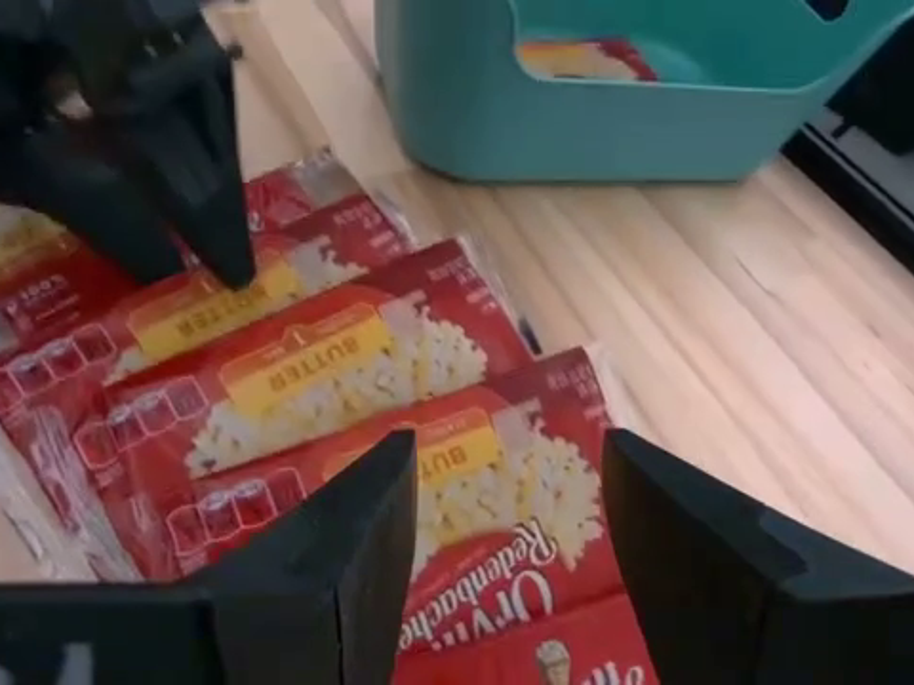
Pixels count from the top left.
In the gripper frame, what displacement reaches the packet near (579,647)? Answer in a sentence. In the end effector's own frame, reaching the packet near (579,647) takes a move of 27 mm to the right, 100 mm down and 50 mm forward.
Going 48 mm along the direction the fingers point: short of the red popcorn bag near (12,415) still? yes
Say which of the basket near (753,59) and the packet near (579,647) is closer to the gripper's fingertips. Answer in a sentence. Of the basket near (753,59) and the packet near (579,647), the manipulator's fingertips sit nearer to the packet.
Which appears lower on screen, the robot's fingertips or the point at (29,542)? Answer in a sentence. The point at (29,542) is lower in the 2D image.
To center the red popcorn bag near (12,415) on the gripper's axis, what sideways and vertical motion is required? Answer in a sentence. In gripper coordinates, pointing the fingers straight at the red popcorn bag near (12,415) calls for a shift of 154 mm to the left and 35 mm down.
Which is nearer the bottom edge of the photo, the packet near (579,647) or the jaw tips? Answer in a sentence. The packet near (579,647) is nearer the bottom of the photo than the jaw tips.
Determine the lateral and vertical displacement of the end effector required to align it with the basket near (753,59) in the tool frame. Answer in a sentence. The sideways and vertical offset from the gripper's axis to the basket near (753,59) is 182 mm to the right and 89 mm up.
